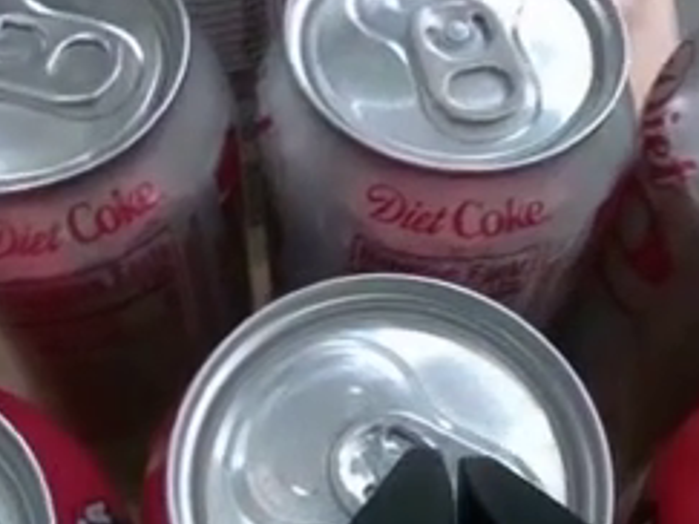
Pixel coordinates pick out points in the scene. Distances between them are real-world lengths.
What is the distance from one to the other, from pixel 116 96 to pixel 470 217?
0.055 m

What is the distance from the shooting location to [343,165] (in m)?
0.142

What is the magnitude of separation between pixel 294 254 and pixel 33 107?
0.048m

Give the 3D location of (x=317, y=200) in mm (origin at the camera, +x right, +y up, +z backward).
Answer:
(-5, 9, -147)

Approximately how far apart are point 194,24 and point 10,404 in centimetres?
6.5

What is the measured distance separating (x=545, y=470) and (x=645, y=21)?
252 mm

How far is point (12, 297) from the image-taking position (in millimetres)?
144

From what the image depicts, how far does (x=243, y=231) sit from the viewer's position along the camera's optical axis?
0.555 ft

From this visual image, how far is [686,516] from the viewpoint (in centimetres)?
11.8

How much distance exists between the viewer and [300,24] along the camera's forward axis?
15.0cm

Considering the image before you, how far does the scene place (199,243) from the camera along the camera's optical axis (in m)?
0.155

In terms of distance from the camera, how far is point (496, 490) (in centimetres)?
9.1

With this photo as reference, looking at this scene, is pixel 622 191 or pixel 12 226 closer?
pixel 12 226

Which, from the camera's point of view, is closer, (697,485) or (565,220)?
(697,485)

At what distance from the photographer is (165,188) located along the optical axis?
0.473 ft

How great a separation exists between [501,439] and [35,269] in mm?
73

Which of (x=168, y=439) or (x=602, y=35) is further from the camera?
(x=602, y=35)

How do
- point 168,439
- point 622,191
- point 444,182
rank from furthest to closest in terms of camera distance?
point 622,191
point 444,182
point 168,439

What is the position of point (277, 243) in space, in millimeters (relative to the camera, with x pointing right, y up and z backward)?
(-12, 3, -167)

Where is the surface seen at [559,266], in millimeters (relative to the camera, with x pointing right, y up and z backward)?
(35, -1, -156)

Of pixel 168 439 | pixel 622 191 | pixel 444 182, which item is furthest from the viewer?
pixel 622 191

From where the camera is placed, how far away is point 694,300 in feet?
0.530

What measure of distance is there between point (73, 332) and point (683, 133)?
105 millimetres
